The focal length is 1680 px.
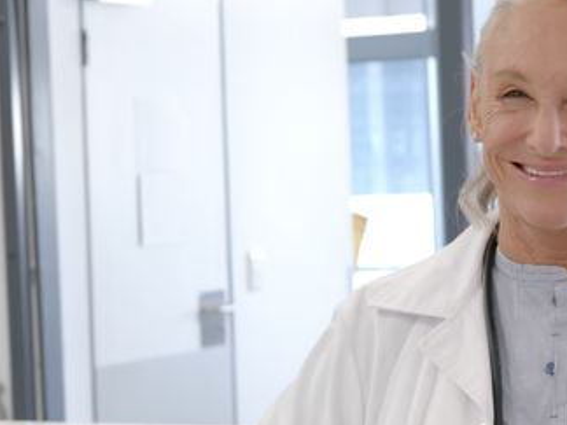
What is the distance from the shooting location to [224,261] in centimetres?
607

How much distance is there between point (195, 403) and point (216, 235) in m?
0.62

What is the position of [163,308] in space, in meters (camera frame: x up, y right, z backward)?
(-0.33, -0.41, -5.72)

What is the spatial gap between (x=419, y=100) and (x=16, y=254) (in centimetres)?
398

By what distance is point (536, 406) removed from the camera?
168cm

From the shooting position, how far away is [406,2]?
865 cm

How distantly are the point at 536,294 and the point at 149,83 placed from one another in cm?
405

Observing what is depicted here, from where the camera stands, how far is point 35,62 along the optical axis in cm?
512

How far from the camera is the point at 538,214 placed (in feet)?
5.50

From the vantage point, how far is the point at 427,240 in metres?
8.49

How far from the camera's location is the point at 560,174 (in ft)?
5.47

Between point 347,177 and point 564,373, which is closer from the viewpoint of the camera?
point 564,373

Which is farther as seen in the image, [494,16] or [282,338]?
[282,338]

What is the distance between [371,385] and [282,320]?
4618 millimetres

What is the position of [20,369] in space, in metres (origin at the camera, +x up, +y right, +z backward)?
(-0.48, -0.80, -5.05)

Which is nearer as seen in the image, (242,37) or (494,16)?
(494,16)

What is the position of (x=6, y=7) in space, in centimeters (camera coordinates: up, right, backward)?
(61, -83, -502)

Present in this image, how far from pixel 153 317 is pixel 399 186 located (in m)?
3.10

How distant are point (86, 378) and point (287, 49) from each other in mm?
1740

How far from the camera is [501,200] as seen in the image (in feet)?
5.70

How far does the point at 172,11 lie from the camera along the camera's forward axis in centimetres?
580
